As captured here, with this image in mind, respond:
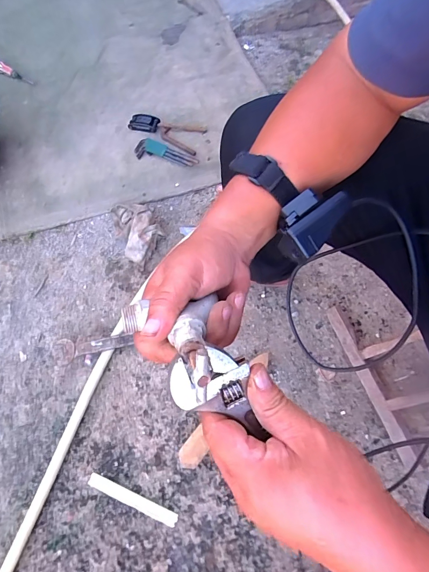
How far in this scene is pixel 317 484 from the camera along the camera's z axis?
0.21 m

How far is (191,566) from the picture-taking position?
63.4 centimetres

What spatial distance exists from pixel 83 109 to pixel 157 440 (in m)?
0.88

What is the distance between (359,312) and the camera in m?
0.81

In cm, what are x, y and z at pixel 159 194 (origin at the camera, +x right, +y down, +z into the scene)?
(-14.8, -24.9, 86.6)

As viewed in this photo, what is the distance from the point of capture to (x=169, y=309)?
0.768 feet

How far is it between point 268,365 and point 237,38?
3.420 feet

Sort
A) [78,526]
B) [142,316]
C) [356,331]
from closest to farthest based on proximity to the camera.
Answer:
[142,316], [78,526], [356,331]

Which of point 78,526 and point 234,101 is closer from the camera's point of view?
point 78,526

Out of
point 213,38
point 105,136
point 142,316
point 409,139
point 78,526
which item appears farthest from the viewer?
point 213,38

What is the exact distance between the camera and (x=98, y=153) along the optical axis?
883mm

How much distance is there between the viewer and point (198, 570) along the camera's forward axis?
2.077 ft

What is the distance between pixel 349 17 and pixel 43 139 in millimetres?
1129

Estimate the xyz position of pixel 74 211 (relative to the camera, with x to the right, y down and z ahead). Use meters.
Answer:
(-0.356, -0.195, 0.815)

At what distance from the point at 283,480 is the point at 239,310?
0.12 meters

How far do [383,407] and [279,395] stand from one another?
0.57m

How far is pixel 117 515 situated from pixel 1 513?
20.5 centimetres

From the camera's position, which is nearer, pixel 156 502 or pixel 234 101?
pixel 156 502

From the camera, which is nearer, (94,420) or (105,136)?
(94,420)

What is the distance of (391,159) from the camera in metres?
0.39

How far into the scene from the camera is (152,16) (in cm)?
105.0

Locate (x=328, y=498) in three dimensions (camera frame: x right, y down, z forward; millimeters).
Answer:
(63, 119, 212)

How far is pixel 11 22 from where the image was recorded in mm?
982
